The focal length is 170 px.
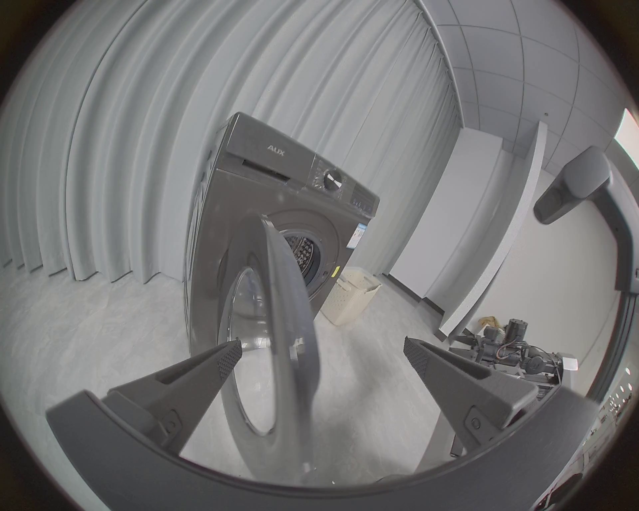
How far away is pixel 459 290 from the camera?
219.1 cm

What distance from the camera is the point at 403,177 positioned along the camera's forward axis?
1610 millimetres

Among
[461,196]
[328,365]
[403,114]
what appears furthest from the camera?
[461,196]

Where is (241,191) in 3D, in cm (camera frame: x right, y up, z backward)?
(-17.3, 14.1, -35.0)

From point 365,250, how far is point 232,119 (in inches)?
70.31

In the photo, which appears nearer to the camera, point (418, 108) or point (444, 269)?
point (418, 108)

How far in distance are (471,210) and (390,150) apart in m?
1.797

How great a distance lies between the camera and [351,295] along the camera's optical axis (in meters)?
1.064

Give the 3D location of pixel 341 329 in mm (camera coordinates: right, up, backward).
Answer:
(160, -530, -1158)

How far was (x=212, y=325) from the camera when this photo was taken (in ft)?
1.622

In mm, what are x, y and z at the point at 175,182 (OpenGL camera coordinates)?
(-633, 319, -591)

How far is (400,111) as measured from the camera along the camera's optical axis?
1097mm

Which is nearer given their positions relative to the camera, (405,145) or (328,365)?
(328,365)

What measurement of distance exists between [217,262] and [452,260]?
298.1 cm

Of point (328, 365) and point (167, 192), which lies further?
point (328, 365)

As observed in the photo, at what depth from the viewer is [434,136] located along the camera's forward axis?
5.136 ft

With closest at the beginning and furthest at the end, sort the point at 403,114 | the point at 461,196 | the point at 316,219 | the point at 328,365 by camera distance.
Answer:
1. the point at 316,219
2. the point at 328,365
3. the point at 403,114
4. the point at 461,196

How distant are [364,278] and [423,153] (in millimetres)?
1601

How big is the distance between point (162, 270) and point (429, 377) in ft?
3.823

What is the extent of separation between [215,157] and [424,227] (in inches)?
112.19

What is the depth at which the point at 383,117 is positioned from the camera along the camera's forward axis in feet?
3.437

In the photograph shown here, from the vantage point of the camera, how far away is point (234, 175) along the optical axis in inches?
12.66

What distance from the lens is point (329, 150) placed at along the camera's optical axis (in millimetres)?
1004
